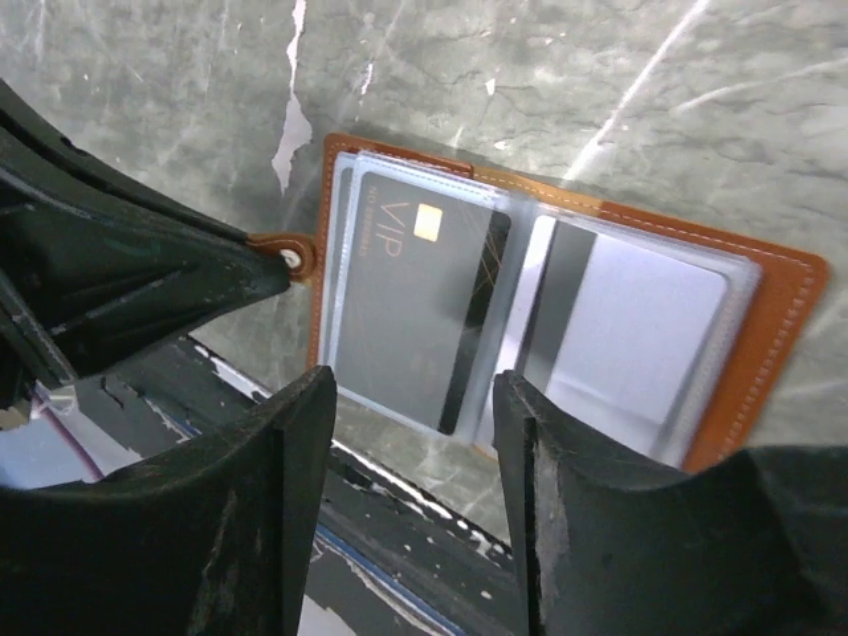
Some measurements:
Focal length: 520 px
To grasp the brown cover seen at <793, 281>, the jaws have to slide right.
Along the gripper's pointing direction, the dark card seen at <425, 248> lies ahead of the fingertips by 44 mm.
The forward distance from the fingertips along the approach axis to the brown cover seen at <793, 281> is 9 mm.
